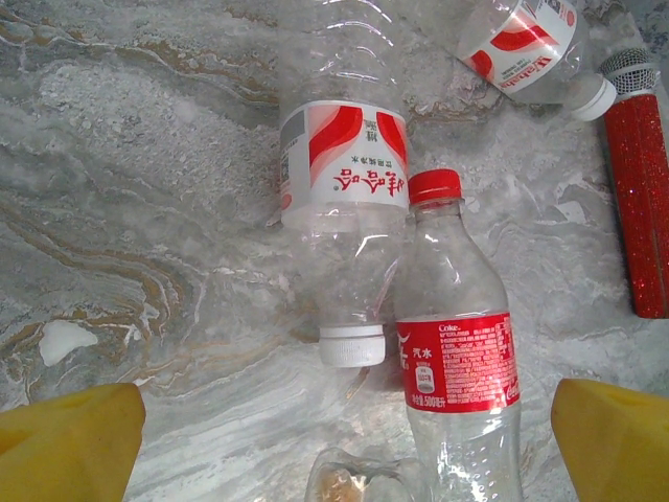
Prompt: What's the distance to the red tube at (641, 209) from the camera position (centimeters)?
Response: Roughly 33.9 cm.

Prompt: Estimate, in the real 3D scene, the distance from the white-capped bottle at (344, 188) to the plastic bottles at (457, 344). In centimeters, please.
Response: Roughly 9.4 cm.

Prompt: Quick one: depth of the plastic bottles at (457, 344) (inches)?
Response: Roughly 7.9 in.

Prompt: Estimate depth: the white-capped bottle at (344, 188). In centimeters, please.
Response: Roughly 18.1 cm.

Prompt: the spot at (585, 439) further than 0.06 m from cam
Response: Yes.

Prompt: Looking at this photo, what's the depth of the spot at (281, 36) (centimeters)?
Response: Roughly 22.2 cm.

